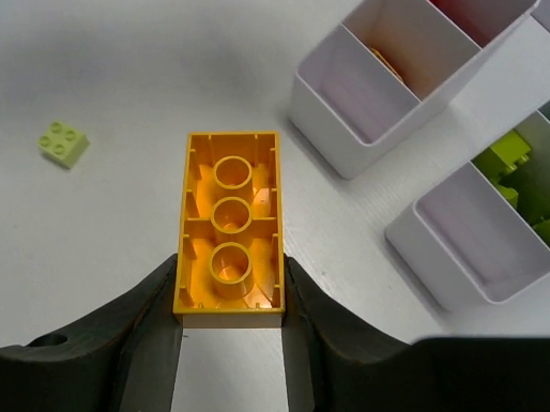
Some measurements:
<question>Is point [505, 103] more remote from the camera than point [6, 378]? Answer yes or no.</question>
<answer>yes</answer>
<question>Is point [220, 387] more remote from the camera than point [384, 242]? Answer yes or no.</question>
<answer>no</answer>
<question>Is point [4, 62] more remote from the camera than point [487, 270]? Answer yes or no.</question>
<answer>yes</answer>
